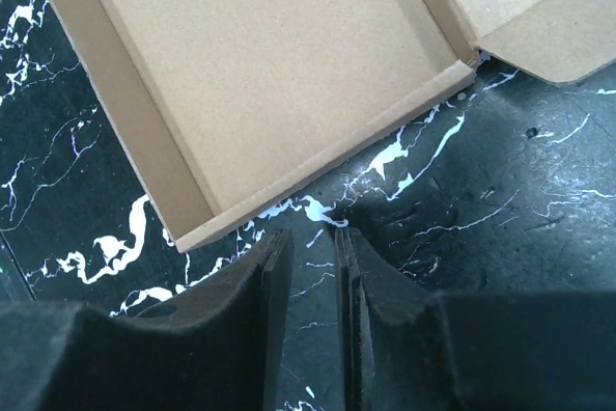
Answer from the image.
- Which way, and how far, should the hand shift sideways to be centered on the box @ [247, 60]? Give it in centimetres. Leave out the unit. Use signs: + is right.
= -2.8
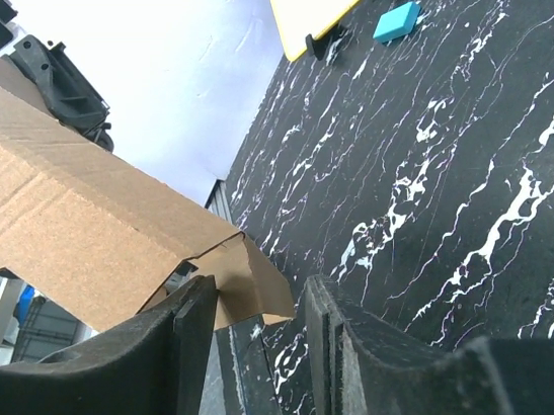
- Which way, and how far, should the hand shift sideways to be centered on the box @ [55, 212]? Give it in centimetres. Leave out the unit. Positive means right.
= -7.0
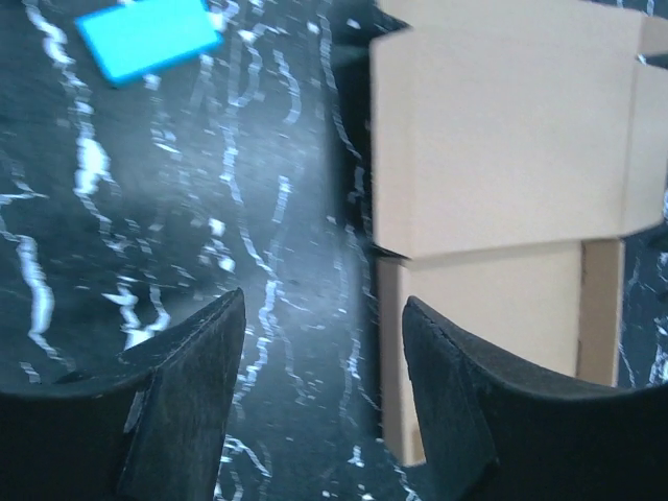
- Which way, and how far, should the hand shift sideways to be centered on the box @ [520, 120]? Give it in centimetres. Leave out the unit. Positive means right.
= 12.5
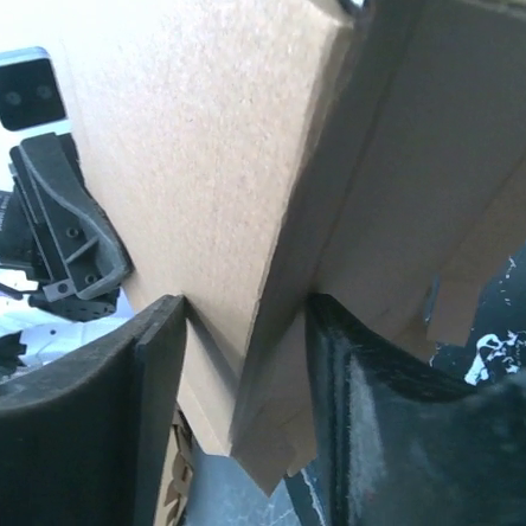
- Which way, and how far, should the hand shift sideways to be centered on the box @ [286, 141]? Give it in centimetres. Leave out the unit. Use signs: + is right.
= 1.0
